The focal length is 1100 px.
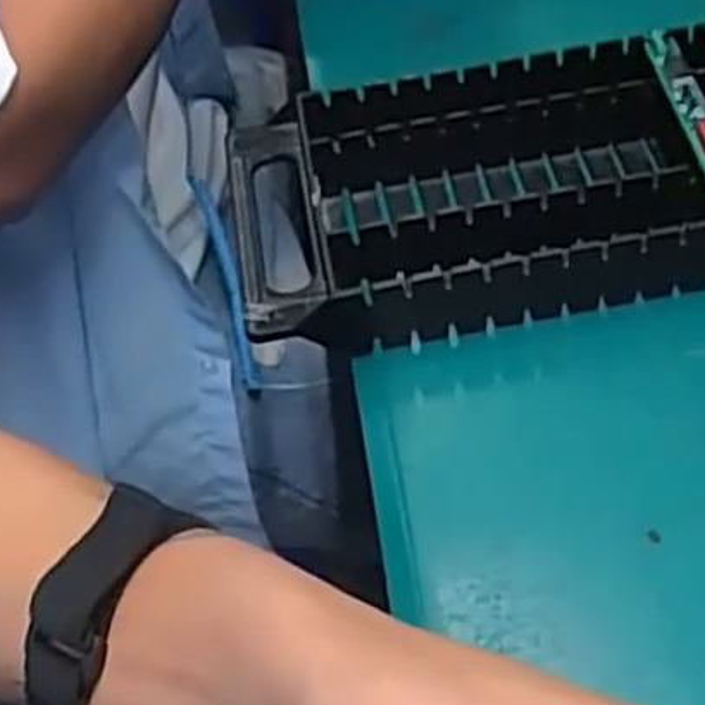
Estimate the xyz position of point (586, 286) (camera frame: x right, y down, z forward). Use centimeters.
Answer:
(9.4, -2.5, 43.8)

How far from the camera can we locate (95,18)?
21.29 inches

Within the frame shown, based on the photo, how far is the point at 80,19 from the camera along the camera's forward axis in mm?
539

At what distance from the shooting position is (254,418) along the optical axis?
72.9 centimetres

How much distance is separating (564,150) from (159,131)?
35.0 cm

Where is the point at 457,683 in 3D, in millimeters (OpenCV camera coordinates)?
(22, 68, 218)

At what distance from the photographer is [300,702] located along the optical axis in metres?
0.23

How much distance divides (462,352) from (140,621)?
0.683ft

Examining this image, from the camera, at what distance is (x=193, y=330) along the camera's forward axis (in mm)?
697

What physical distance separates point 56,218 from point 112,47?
0.13 meters

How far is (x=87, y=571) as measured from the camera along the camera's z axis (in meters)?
0.29

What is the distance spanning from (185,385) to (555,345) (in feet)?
1.07

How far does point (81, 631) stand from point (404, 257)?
224mm

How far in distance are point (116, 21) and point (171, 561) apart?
0.34m

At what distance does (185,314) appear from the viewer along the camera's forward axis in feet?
2.27

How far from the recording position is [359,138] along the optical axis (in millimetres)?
500

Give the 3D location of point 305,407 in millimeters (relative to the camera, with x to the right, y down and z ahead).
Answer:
(-29, 38, 720)

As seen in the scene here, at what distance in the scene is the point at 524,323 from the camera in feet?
1.46
